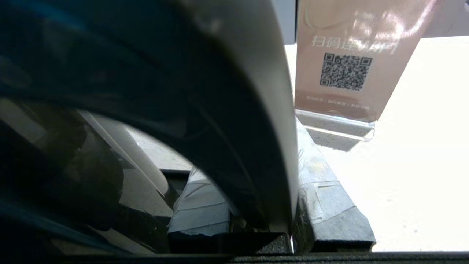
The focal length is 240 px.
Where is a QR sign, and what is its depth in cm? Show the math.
Pixel: (346, 68)
Endpoints: (322, 67), (366, 74)
Size in pixels = √((366 - 322)² + (74 - 67)²) = 45 px
True size ≈ 4.3 cm
Distance = focal length × true size / size in pixels = 240 × 4.3 / 45 = 22.9 cm
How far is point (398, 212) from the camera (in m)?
0.226
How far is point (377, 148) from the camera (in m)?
0.269
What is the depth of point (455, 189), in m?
0.229
